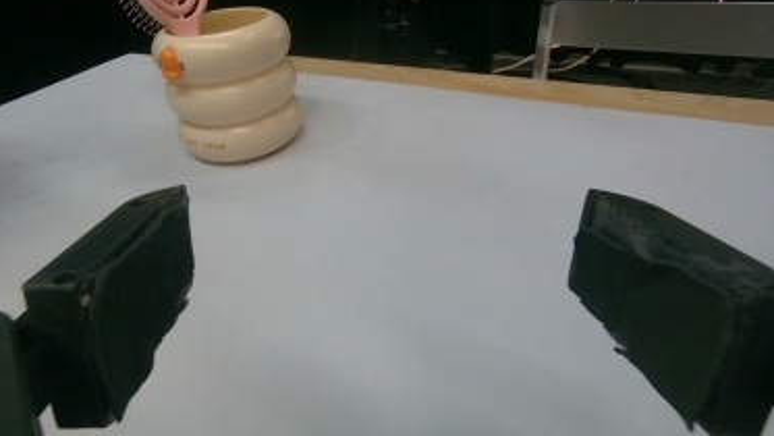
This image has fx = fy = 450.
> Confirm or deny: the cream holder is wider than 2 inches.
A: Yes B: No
A: Yes
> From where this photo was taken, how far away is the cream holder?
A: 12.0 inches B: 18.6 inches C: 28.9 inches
A: 12.0 inches
